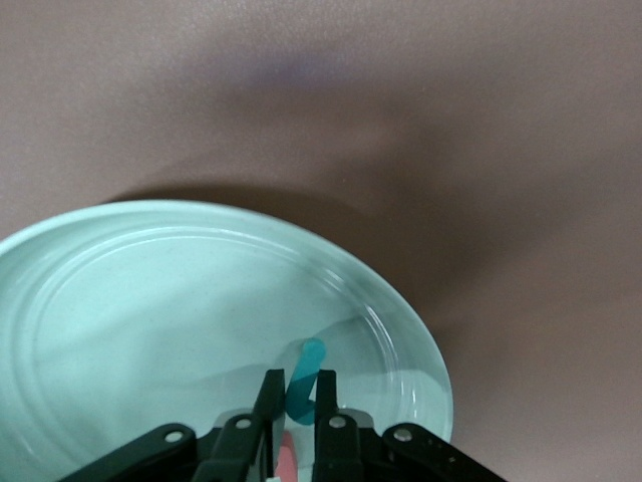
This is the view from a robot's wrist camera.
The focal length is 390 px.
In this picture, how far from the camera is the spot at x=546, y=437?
19.5 cm

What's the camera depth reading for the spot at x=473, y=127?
13.2 cm

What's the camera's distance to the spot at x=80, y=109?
12.9 cm

